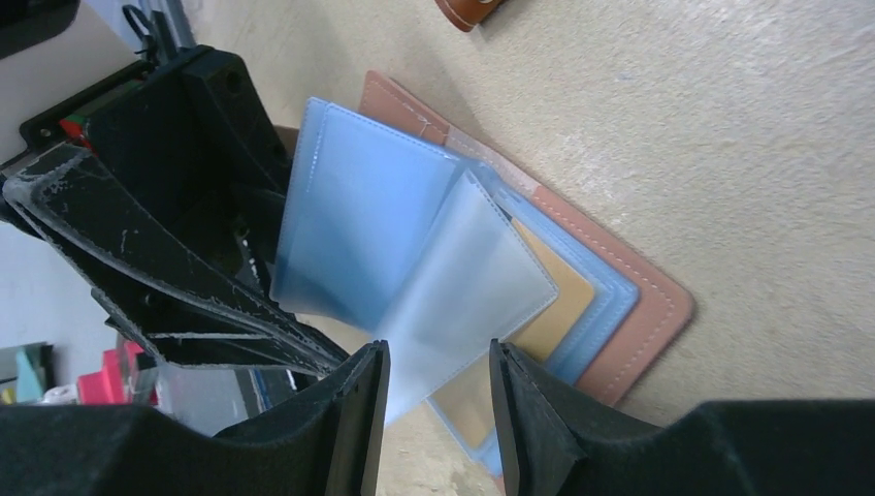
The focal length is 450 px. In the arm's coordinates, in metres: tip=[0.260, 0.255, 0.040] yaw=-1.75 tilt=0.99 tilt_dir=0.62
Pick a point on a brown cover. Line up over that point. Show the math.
Brown cover: pixel (660, 314)
Going straight down, the gripper lands at: (486, 346)
Error right in the image ≈ 0.057 m
Error up in the image ≈ 0.021 m
Image right, in the arm's axes = (cos(yaw), sin(yaw)) = (cos(-1.75), sin(-1.75)) = (-0.178, -0.984)
Image up, in the arm's axes = (-sin(yaw), cos(yaw)) = (0.984, -0.178)
Move = error right × image right + error up × image up = 0.057 × (-0.178, -0.984) + 0.021 × (0.984, -0.178) = (0.011, -0.060) m
Target = tip + move = (0.260, 0.255) + (0.011, -0.060) = (0.271, 0.195) m
Length of the move = √(0.011² + (-0.060)²) = 0.061 m
Lined up before the move (within 0.02 m)? 0.061 ≥ 0.02, so no
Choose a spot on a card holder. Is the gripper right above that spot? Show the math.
Card holder: pixel (406, 258)
Going straight down, the gripper lands at: (486, 346)
Error right in the image ≈ -0.032 m
Error up in the image ≈ 0.030 m
Image right, in the arm's axes = (cos(yaw), sin(yaw)) = (cos(-1.75), sin(-1.75)) = (-0.178, -0.984)
Image up, in the arm's axes = (-sin(yaw), cos(yaw)) = (0.984, -0.178)
Move = error right × image right + error up × image up = -0.032 × (-0.178, -0.984) + 0.030 × (0.984, -0.178) = (0.035, 0.026) m
Target = tip + move = (0.260, 0.255) + (0.035, 0.026) = (0.295, 0.281) m
Length of the move = √(0.035² + 0.026²) = 0.044 m
Lined up (within 0.02 m)? 0.044 ≥ 0.02, so no
